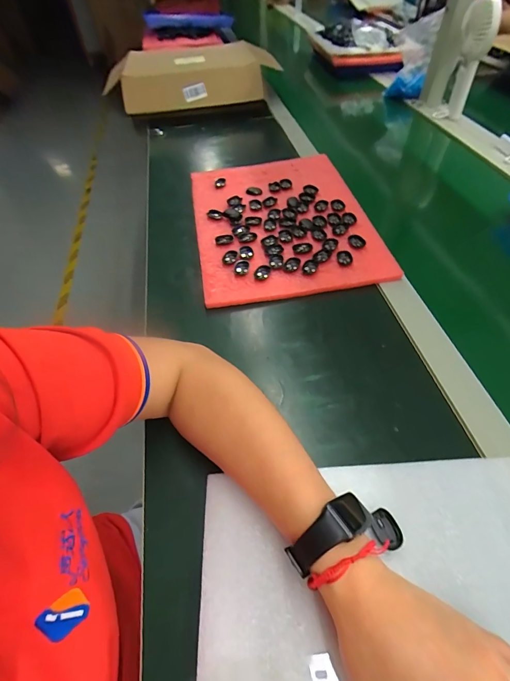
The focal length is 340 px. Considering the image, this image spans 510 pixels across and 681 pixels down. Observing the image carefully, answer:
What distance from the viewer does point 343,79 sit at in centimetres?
106.9

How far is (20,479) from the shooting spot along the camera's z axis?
19.3 cm

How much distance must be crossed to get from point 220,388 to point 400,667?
0.197m

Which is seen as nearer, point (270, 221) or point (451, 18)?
point (270, 221)

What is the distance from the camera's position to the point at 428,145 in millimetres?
892

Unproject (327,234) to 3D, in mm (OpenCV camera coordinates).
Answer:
(105, -155, 500)

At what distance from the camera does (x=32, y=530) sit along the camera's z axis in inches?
7.68

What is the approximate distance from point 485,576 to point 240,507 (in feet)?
0.612

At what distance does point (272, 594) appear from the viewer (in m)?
0.242

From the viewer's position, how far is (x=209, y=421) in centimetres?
26.6

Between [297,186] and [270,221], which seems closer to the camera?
[270,221]

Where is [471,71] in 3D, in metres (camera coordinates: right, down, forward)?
(0.456, -0.568, 0.723)

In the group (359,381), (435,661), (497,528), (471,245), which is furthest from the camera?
(471,245)

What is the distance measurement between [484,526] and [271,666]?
188mm

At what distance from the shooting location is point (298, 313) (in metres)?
0.419

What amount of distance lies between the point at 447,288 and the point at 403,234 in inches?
8.50

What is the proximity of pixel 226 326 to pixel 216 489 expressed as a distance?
0.636 feet

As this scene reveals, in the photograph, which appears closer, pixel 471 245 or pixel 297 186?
pixel 297 186

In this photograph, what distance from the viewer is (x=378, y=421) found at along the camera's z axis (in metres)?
0.325

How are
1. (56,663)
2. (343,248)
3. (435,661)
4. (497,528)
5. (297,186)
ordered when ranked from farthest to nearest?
1. (297,186)
2. (343,248)
3. (497,528)
4. (56,663)
5. (435,661)

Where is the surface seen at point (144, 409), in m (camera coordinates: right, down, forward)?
(-0.092, 0.058, 0.287)

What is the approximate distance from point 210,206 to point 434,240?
760 mm

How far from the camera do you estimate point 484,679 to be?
0.541ft
